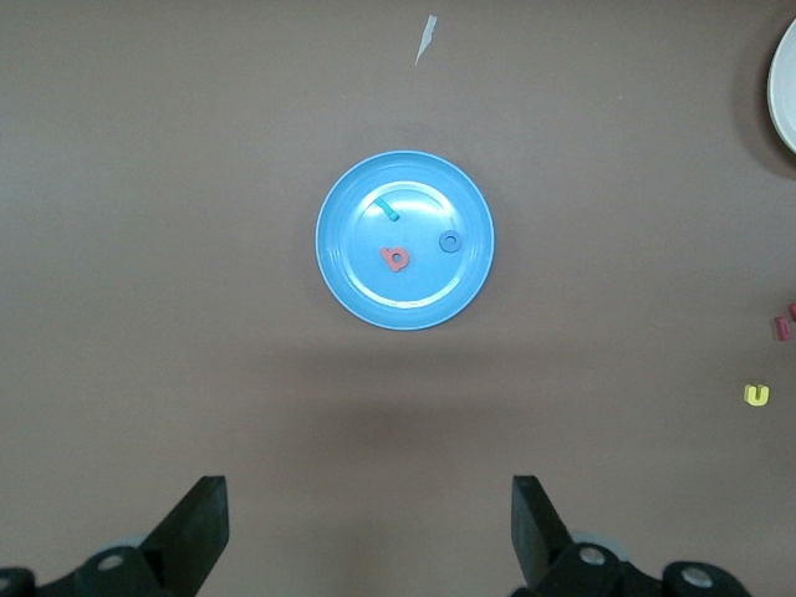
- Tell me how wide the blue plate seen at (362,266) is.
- 7.8 in.
